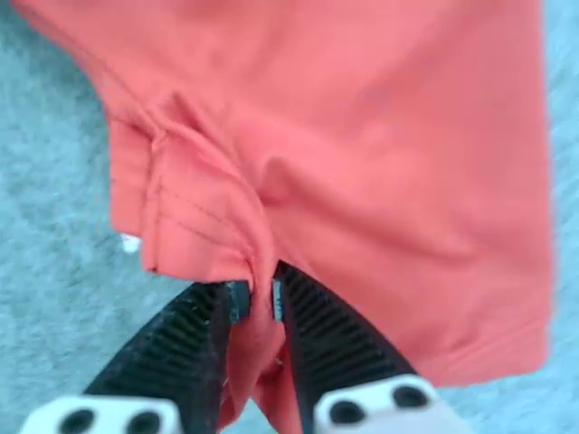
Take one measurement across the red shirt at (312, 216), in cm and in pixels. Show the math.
Physical size ≈ 17.0 cm
Endpoints: (112, 216), (549, 216)
Apparent size = 549 - 112 = 437 px
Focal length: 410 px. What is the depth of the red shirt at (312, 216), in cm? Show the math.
Distance from the camera = focal length * physical size / apparent size = 410 * 17.0 / 437 = 15.9 cm
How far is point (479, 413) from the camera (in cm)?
23.8
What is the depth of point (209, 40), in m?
0.131
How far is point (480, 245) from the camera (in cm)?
17.1
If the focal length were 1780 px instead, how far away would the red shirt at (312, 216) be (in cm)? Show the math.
Distance from the camera = focal length * physical size / apparent size = 1780 * 17.0 / 437 = 69.2 cm
